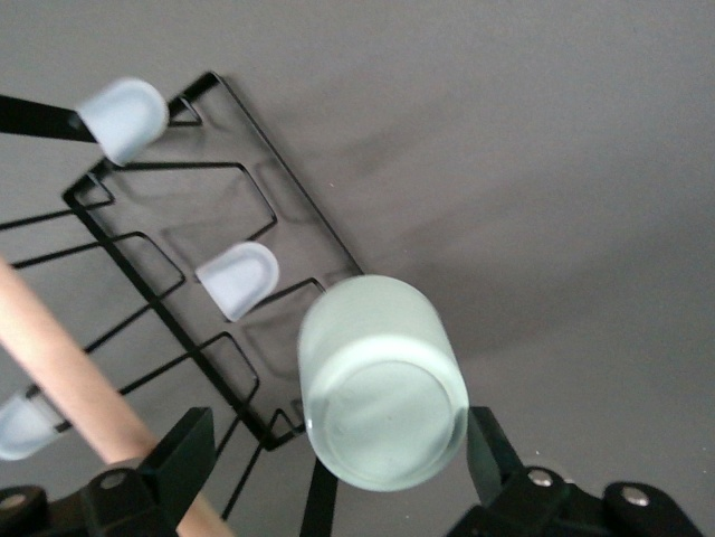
1. Give me the depth of the pale green cup. Give it in cm.
Close to 14.1 centimetres.
2. The pale green cup width (cm)?
Probably around 5.4 centimetres.
